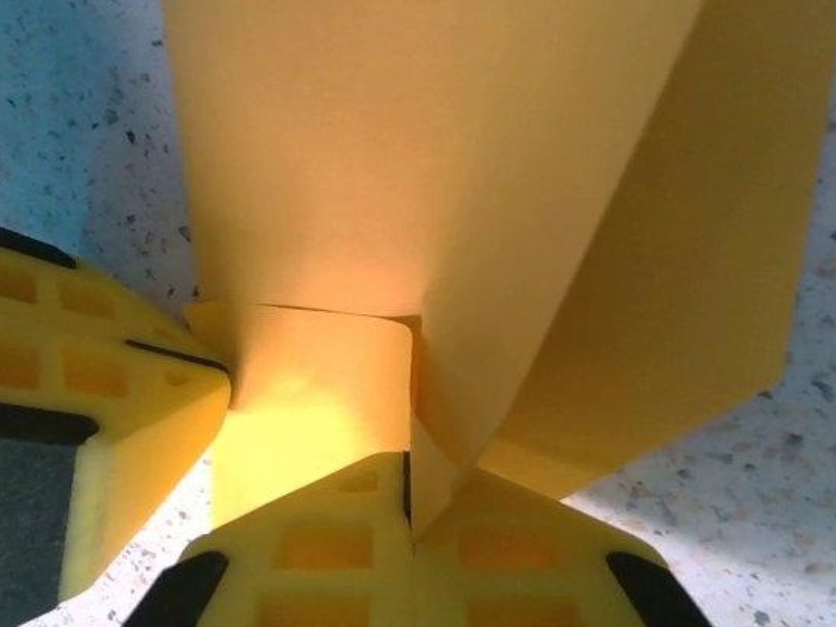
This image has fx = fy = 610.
- How much further along its pointing direction must the tool tip go to reach the level of the sheet at 468,116 (cm)?
- 2.1 centimeters.
- For the sheet at 468,116, what's the left/right correction for the gripper (cm)?
- 0.8 centimeters to the right.
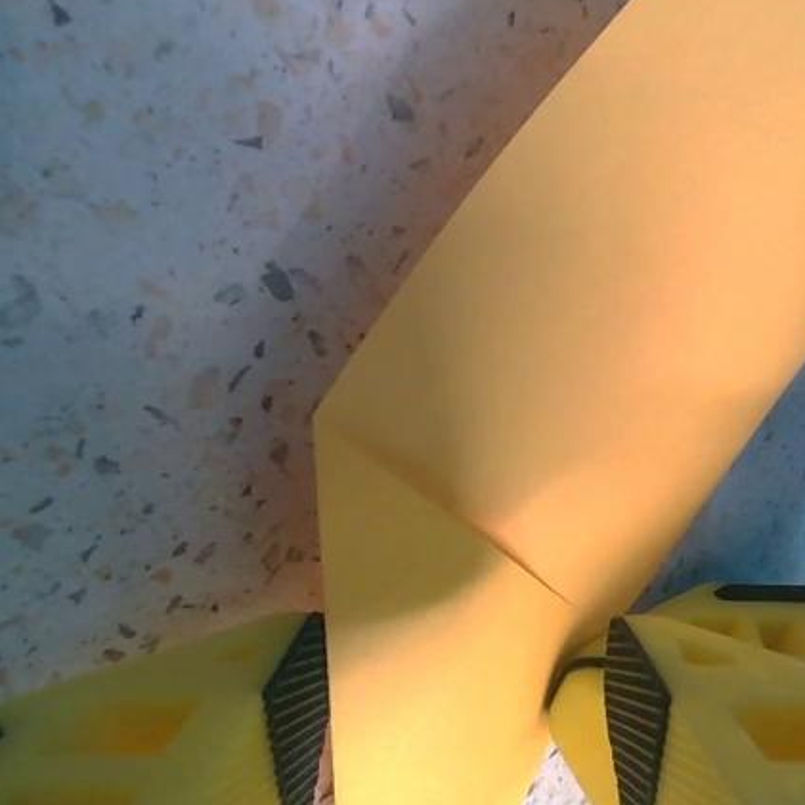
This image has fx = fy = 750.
- How much further along its pointing direction must the tool tip go to reach the level of the sheet at 651,285 (cm)?
- 4.8 centimeters.
- For the sheet at 651,285, what's the left/right correction for the gripper (cm)?
- 2.9 centimeters to the right.
